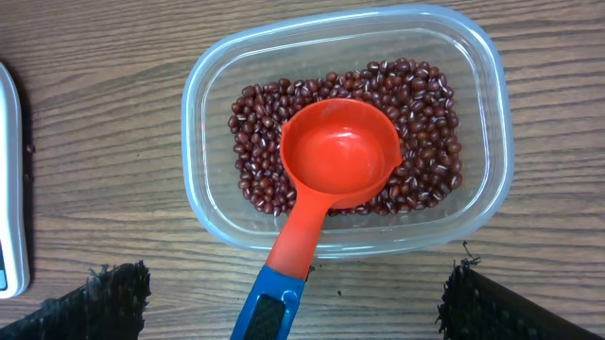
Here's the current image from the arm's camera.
what is distance of the blue handle seen at x=267, y=304 to the camera
13.0 cm.
The blue handle seen at x=267, y=304, left of the hand or right of it?
Left.
The blue handle seen at x=267, y=304 - up or down from the gripper's centerline in the wrist image?
Down.
